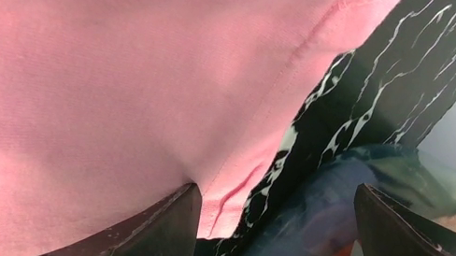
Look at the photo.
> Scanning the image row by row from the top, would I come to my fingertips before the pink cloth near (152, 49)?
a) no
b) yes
a
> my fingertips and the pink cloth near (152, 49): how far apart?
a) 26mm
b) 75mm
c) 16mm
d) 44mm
b
